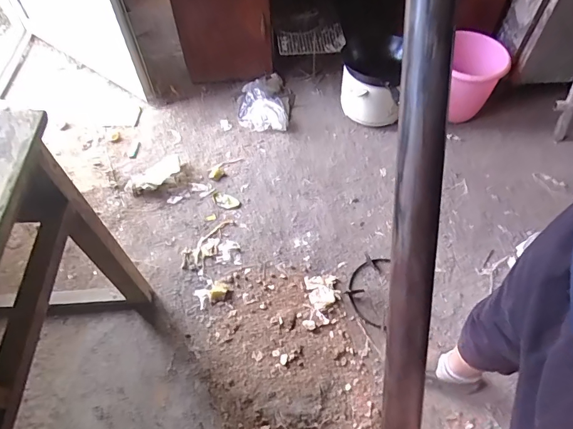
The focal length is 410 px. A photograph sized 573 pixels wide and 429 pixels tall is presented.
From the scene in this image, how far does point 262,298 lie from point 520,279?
72.8 centimetres

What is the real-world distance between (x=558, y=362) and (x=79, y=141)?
5.232 ft

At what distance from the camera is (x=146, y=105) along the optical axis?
1624 millimetres

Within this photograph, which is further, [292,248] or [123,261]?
[292,248]

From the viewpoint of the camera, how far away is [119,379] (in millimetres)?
1078

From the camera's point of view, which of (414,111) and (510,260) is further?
(510,260)

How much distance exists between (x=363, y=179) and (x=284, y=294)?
0.50m

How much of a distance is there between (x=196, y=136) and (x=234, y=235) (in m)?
0.46

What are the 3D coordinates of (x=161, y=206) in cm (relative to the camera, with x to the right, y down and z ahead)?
(-40.8, -2.8, 136.5)

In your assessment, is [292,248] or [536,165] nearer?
[292,248]

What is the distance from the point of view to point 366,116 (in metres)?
1.46

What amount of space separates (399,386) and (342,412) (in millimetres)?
770

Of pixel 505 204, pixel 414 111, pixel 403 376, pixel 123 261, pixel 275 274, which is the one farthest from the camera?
pixel 505 204

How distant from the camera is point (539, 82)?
147.4cm

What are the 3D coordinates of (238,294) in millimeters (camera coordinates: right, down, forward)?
(-136, 232, 1191)

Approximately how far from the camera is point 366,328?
1.14m

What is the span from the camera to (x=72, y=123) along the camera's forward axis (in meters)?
1.59

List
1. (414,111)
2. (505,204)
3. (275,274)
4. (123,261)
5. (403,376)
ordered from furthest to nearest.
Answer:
(505,204) > (275,274) > (123,261) > (403,376) > (414,111)

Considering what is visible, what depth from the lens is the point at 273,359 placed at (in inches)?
42.63

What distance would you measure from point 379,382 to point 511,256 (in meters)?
0.58

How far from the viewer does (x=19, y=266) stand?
4.171ft

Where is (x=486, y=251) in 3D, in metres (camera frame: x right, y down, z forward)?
(0.631, 0.117, 1.262)

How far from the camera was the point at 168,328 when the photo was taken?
1.16m
